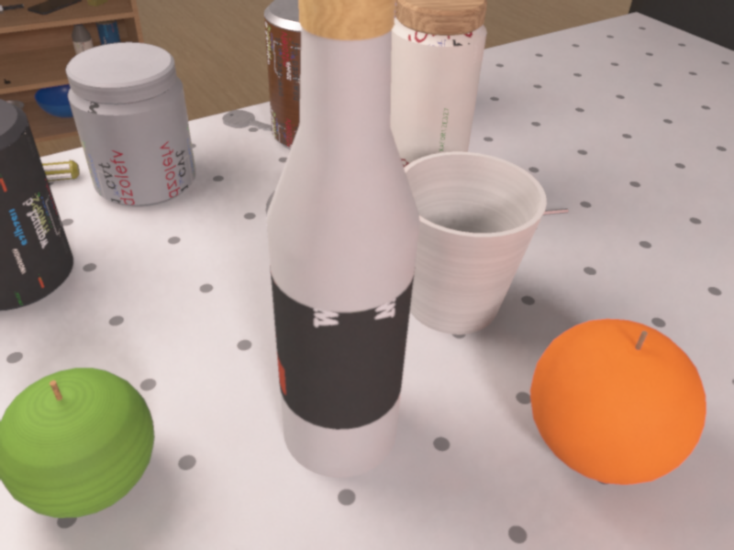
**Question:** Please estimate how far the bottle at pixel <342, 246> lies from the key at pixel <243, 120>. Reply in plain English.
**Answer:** Straight-line distance, the bottle at pixel <342, 246> to the key at pixel <243, 120>: 39.2 cm.

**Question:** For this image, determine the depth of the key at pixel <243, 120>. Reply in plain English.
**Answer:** The estimated depth of the key at pixel <243, 120> from the camera is 58.9 cm.

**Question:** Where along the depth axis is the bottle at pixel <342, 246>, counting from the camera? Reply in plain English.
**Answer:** Looking through the camera, the bottle at pixel <342, 246> is about 23.3 cm away.

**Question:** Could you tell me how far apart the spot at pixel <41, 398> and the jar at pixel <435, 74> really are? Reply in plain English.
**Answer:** The actual distance between the spot at pixel <41, 398> and the jar at pixel <435, 74> is close to 29.0 cm.

